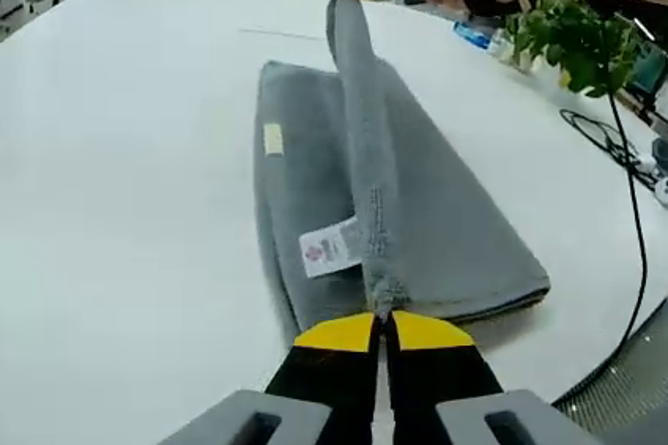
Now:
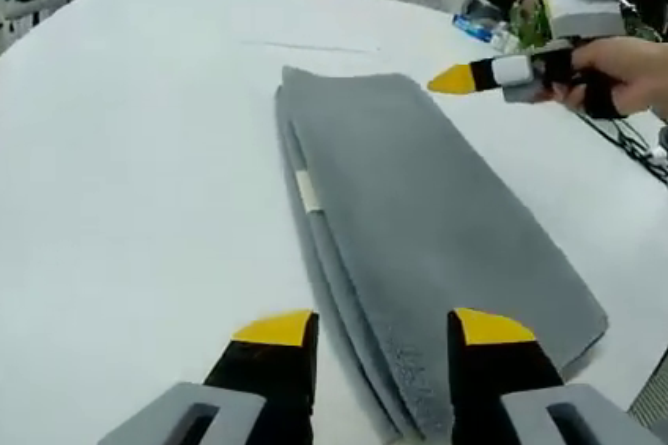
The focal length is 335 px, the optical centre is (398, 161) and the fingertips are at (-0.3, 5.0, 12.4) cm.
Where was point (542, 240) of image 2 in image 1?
[495, 217]
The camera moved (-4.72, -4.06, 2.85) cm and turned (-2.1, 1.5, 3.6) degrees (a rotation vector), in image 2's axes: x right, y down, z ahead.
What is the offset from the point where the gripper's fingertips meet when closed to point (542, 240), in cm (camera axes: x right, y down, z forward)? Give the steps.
In image 1: (495, 217)
Lens distortion: too large to triangulate
Estimated depth ≈ 25.7 cm
Right of the camera ≈ 12.1 cm
Down from the camera ≈ 6.6 cm
From the fingertips = (right, down, depth) - fingertips = (12.1, 6.6, 25.7) - (-0.3, 5.0, 12.4) = (12.4, 1.6, 13.3) cm
Would closing now pinch that exact spot? no
